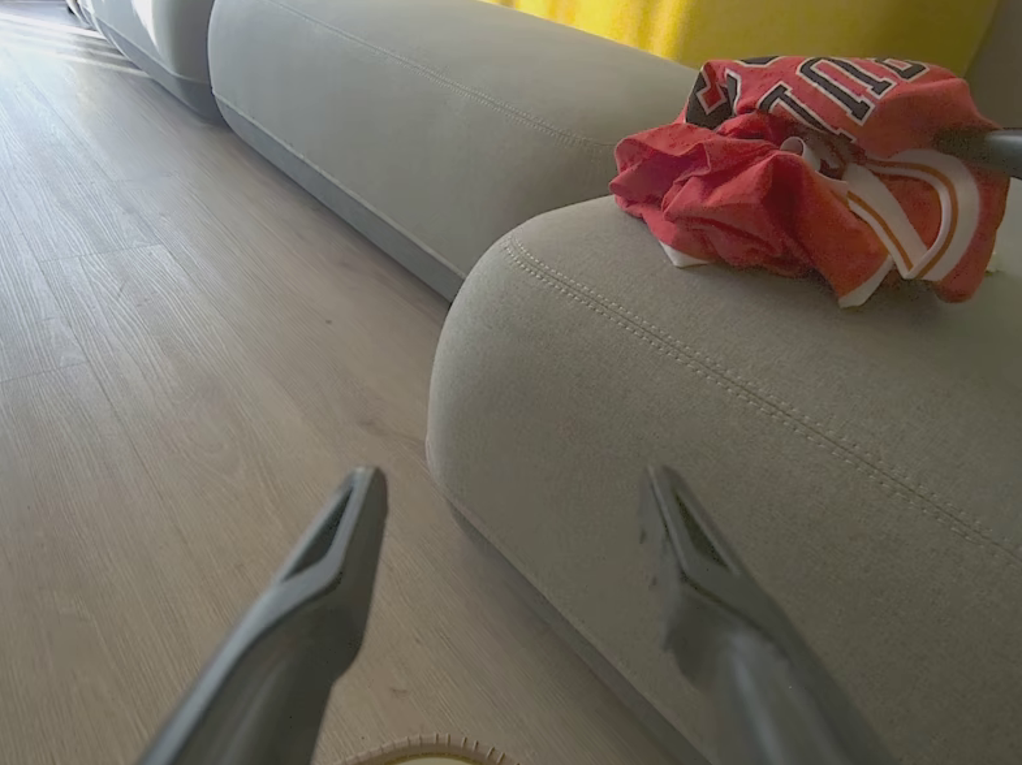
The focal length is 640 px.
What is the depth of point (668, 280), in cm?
40.7
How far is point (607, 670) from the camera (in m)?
0.48
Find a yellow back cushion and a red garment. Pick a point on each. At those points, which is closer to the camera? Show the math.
Yellow back cushion: at (698, 11), depth ~ 110.8 cm
Red garment: at (872, 210), depth ~ 35.7 cm
Compare the depths: 35.7 < 110.8
Closer to the camera: red garment
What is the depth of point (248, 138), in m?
1.35
